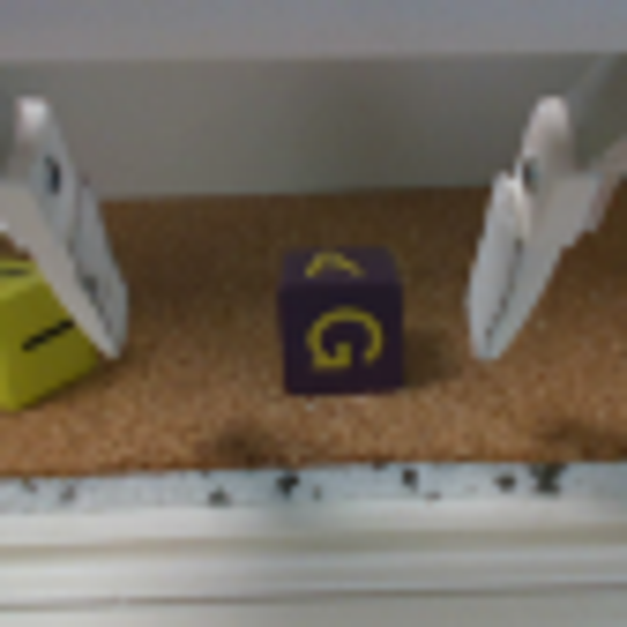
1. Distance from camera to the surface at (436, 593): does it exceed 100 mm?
Yes.
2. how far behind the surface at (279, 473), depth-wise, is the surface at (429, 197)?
by 247 mm
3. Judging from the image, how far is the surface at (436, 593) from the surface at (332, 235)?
Best guess: 237 mm.
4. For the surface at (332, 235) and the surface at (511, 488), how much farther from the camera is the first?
Something like 183 mm.
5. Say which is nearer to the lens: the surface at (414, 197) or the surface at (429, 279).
the surface at (429, 279)
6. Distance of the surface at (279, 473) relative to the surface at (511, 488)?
About 60 mm, straight-line.
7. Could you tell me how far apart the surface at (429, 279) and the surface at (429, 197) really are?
Roughly 140 mm in a straight line.
